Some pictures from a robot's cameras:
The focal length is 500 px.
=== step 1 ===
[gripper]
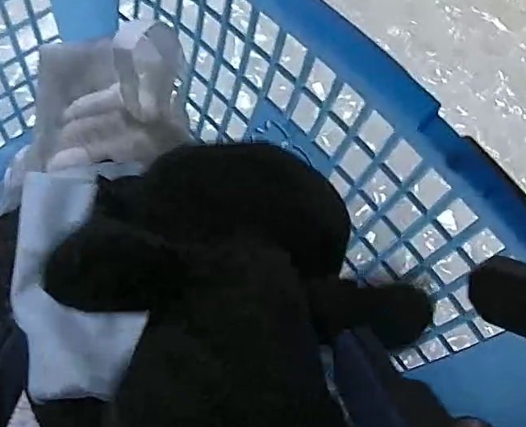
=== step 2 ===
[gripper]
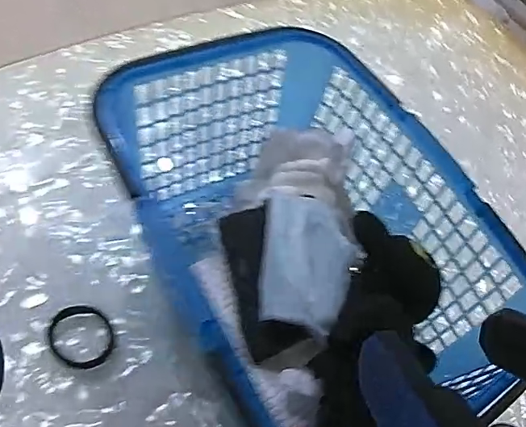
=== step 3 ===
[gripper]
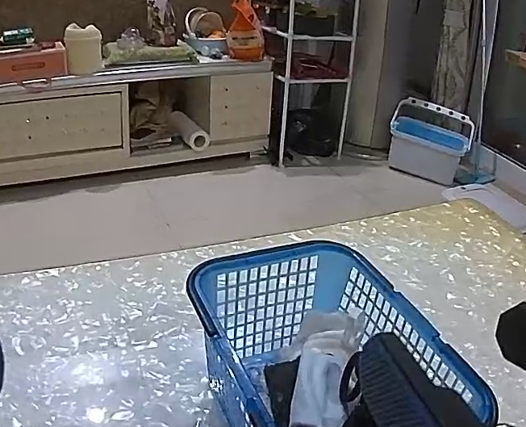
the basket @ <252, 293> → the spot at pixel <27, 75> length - 1.352 meters
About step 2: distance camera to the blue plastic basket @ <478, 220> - 0.267 meters
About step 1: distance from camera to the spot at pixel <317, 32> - 0.129 meters
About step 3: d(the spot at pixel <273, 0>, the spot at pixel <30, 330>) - 1.718 meters
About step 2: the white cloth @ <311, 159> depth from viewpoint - 0.340 meters
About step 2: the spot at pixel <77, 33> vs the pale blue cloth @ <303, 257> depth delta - 0.860 meters
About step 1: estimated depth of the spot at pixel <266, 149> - 0.133 meters
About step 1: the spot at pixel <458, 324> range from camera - 0.153 meters
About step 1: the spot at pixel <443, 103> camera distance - 0.301 meters
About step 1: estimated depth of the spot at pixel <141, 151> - 0.173 meters
